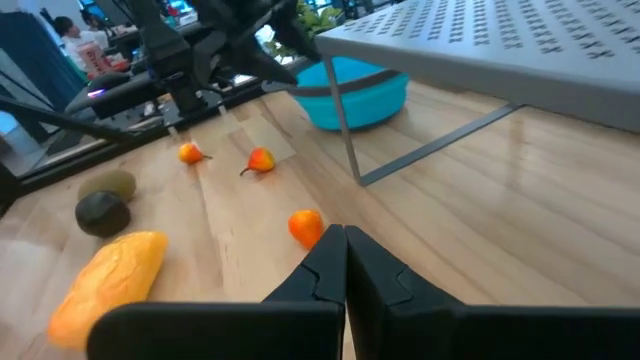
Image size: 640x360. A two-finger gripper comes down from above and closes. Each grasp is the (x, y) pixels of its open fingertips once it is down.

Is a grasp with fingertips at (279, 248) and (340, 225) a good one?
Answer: Yes

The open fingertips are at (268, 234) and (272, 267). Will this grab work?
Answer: No

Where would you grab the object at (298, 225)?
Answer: [[276, 247], [342, 225]]

